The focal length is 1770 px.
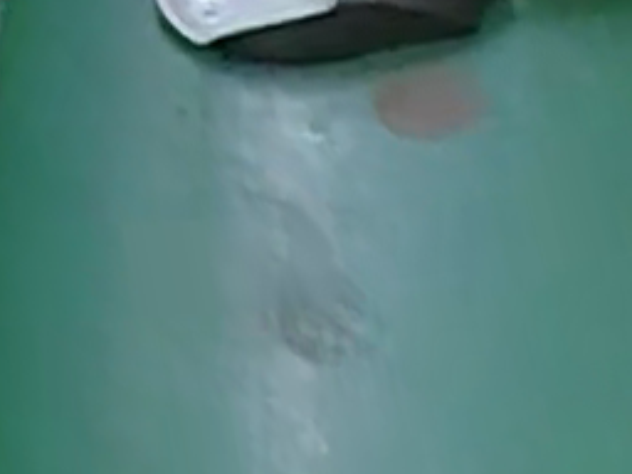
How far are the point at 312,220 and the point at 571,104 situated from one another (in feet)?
0.303

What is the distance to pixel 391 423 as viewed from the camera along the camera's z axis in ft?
1.567

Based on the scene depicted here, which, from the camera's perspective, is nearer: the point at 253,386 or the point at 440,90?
the point at 253,386

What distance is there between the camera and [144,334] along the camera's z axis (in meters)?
0.515

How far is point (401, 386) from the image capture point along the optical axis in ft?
1.583

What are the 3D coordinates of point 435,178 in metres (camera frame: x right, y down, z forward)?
(0.036, -0.018, 0.535)

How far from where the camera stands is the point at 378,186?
1.753 feet

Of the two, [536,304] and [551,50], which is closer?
[536,304]

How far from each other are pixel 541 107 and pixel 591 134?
0.060ft

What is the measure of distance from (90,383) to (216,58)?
4.93 inches

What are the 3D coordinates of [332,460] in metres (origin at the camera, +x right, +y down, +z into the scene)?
(0.004, 0.059, 0.473)

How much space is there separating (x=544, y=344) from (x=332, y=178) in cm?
9.1

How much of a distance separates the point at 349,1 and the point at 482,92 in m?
0.051

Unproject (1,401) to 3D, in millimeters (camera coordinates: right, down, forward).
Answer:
(-89, 47, 514)

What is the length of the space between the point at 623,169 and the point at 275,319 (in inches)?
4.73

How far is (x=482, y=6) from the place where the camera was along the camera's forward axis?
57.6 centimetres

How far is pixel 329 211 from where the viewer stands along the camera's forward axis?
0.529m

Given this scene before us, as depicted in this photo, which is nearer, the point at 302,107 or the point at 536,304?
the point at 536,304

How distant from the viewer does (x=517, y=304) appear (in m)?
0.499

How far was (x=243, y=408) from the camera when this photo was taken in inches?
18.98

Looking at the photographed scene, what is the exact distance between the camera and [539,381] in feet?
1.580
